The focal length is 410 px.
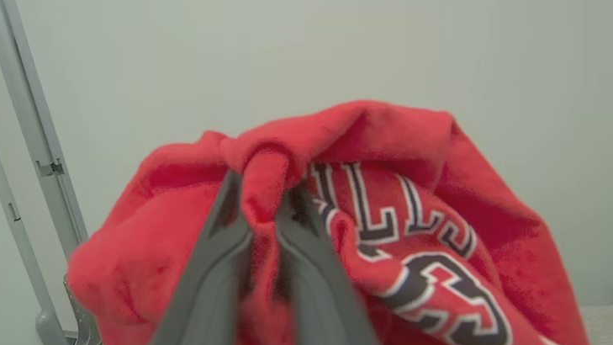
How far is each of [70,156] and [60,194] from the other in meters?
0.083

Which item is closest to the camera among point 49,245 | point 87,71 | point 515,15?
point 515,15

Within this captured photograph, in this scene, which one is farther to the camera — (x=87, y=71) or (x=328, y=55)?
(x=87, y=71)

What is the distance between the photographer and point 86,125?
28.97 inches

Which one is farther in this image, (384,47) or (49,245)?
(49,245)

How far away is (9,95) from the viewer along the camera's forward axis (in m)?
0.695

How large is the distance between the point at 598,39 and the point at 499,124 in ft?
0.529

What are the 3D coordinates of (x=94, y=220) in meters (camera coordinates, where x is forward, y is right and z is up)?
(0.795, -0.431, -0.100)

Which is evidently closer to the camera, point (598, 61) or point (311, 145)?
point (311, 145)

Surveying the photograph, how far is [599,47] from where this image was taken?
59.2 centimetres

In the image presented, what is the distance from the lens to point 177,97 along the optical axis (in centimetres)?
69.5

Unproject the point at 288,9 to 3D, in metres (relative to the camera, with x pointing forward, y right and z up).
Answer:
(0.624, -0.027, 0.252)

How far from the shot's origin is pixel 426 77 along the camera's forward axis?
634 mm

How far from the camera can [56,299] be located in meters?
0.790

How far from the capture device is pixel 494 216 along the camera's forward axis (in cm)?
12.2

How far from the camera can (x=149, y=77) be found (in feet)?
2.260

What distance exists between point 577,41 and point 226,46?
50.0 centimetres

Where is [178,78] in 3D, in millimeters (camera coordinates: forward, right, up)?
(683, -219, 163)

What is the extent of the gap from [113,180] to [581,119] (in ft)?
2.567

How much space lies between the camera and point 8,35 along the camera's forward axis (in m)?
0.670

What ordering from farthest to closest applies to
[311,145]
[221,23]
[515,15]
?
[221,23]
[515,15]
[311,145]

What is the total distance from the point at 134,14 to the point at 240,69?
206 mm

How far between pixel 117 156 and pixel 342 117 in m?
0.753
